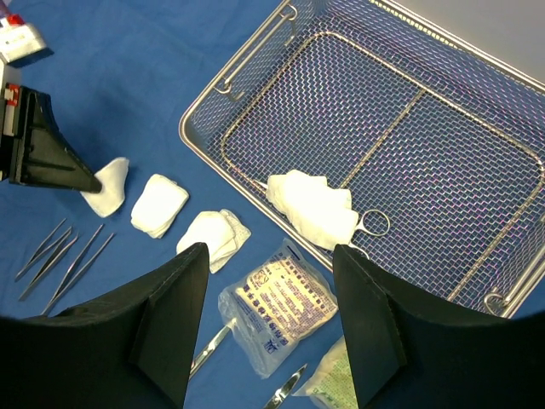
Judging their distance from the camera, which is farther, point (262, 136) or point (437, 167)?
point (262, 136)

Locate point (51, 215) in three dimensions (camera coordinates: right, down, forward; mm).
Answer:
(-289, 15, 438)

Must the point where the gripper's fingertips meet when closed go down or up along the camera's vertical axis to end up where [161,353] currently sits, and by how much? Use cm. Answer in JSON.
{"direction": "down", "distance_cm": 2.2}

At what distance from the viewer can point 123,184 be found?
0.42 m

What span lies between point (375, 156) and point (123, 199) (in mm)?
310

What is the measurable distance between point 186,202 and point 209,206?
0.099ft

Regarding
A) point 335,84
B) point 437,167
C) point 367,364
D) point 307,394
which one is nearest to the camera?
point 367,364

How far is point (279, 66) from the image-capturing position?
16.38 inches

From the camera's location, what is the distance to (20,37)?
0.32m

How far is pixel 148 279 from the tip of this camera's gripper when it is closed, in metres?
0.06

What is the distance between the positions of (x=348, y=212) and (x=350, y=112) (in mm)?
123

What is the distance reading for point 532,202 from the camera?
1.087 feet

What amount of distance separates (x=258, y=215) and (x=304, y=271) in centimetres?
8.6

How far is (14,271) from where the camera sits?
431 mm

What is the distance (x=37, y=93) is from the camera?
33.3 cm

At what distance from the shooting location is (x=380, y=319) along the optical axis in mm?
81

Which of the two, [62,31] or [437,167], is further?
[62,31]

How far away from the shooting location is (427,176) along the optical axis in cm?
35.8

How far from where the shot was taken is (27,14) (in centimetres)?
52.1

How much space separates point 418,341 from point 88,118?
1.660ft

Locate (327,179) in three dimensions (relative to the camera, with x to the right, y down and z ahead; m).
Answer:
(0.063, -0.027, 0.377)

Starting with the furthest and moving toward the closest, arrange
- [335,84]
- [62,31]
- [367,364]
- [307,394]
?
[62,31] > [335,84] > [307,394] > [367,364]

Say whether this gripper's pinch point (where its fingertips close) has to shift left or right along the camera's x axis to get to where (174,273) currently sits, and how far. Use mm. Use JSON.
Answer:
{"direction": "left", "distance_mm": 27}

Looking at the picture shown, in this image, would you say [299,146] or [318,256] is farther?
[299,146]

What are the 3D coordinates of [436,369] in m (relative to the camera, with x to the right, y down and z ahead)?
(0.028, 0.028, 0.055)

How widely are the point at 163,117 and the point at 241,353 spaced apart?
304mm

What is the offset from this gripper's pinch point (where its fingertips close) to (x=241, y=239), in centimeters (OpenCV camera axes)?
(-3.0, 2.2, 23.0)
